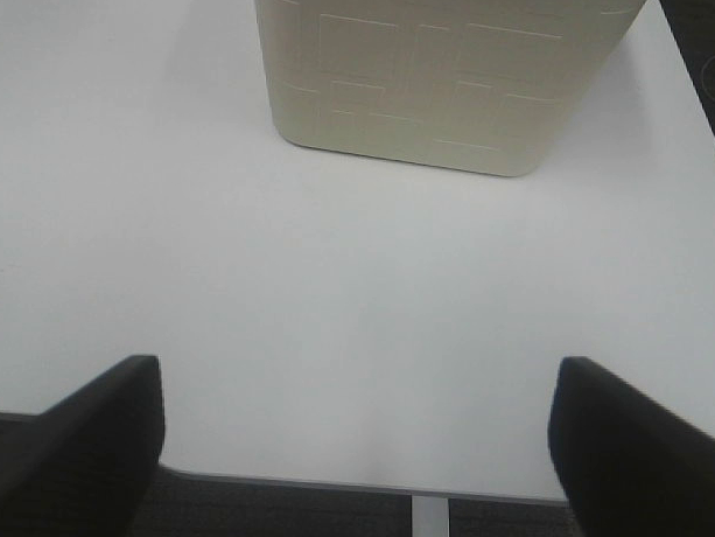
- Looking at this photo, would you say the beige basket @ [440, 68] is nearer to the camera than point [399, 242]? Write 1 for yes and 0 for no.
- 1
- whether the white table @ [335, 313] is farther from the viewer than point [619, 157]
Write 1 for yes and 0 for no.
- 0
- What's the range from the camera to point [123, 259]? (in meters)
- 0.397m
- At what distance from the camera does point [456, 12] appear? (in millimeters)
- 324mm
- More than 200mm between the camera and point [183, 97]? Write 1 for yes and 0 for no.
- 1
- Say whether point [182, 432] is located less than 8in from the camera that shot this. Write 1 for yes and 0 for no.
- 0
